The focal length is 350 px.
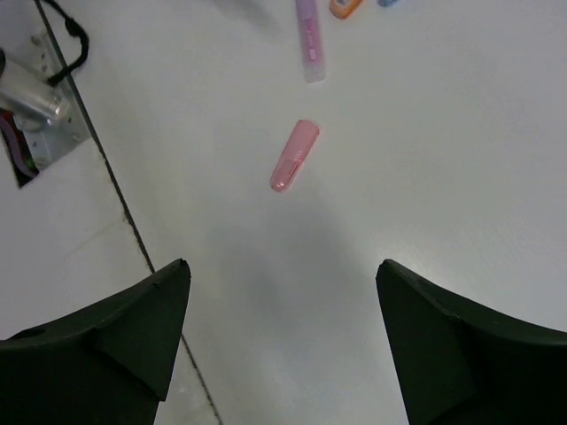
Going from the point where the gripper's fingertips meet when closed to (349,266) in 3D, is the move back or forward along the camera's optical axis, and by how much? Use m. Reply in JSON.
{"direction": "forward", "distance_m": 0.212}

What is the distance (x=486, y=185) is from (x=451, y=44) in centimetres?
16.2

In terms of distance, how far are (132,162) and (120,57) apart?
0.16m

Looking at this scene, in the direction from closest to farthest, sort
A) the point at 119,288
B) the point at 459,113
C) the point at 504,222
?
the point at 504,222, the point at 459,113, the point at 119,288

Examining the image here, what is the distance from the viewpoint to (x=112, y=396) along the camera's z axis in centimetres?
8.2

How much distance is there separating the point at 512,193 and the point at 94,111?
51.4 cm

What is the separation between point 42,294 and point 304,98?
401mm

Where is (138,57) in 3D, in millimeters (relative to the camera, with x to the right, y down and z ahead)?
(-205, -216, 467)

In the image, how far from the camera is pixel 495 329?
75 mm

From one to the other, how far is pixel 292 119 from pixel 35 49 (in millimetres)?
407

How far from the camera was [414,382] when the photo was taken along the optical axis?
0.351 feet

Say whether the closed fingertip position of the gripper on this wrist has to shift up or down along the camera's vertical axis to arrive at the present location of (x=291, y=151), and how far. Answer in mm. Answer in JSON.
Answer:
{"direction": "up", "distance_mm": 93}

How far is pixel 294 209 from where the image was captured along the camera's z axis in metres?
0.38

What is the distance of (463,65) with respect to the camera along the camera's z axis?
14.59 inches

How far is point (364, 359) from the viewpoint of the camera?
0.34 m

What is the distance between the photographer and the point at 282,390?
0.35 metres

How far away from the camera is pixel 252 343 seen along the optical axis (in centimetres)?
36.9

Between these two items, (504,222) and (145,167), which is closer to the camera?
(504,222)

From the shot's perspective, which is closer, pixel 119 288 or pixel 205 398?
pixel 205 398

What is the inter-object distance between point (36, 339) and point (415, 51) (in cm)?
42.3

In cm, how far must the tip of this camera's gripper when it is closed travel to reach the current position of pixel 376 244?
22.9

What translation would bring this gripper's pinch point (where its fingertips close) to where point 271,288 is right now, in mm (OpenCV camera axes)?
(-17, 55, 225)

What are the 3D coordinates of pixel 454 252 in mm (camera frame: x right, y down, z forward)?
(162, 35, 341)

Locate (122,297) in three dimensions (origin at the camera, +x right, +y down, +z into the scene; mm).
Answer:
(-48, 24, 100)

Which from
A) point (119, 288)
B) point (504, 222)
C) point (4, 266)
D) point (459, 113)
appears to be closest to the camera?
point (504, 222)

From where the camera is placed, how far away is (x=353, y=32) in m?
0.41

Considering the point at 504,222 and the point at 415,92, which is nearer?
the point at 504,222
